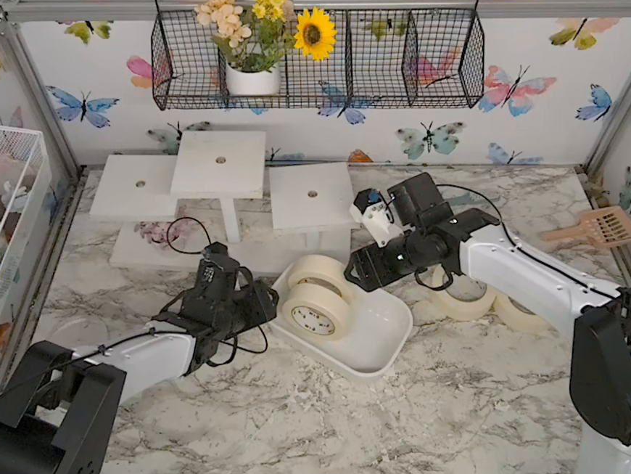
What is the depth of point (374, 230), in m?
0.840
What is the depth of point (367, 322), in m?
0.984
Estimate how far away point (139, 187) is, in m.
0.988
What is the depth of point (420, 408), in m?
0.892
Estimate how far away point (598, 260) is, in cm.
108.2
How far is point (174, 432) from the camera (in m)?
0.869
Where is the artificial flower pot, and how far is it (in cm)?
(253, 54), 94.7 cm
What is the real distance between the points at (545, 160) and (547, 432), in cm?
64.2
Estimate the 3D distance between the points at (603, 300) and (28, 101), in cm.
104.6
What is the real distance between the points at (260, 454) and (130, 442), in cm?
20.6
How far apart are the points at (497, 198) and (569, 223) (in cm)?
15.1
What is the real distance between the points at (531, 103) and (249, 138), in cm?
61.2
